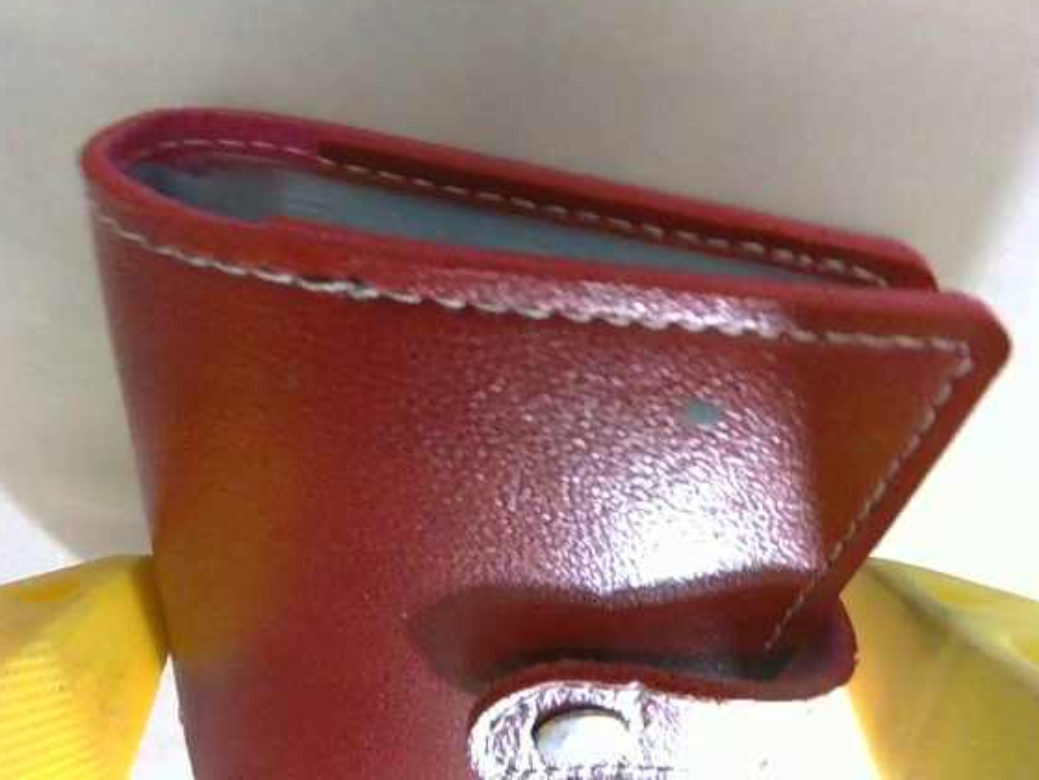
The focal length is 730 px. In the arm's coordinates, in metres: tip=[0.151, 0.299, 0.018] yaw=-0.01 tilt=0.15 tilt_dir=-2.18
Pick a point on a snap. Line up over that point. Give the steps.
Snap: at (576, 730)
Going straight down, the gripper lands at: (502, 595)
Error right in the picture ≈ 0.010 m
Error up in the picture ≈ 0.001 m
Picture right, in the arm's axes = (cos(yaw), sin(yaw)) = (cos(-0.01), sin(-0.01)) = (1.000, -0.010)
Picture up, in the arm's axes = (-sin(yaw), cos(yaw)) = (0.010, 1.000)
Move = error right · picture right + error up · picture up = 0.010 · (1.000, -0.010) + 0.001 · (0.010, 1.000) = (0.010, 0.001) m
Goal = tip + move = (0.151, 0.299) + (0.010, 0.001) = (0.161, 0.300) m
Distance to move = √(0.010² + 0.001²) = 0.010 m
Already lined up (within 0.02 m)? 0.010 < 0.02, so yes
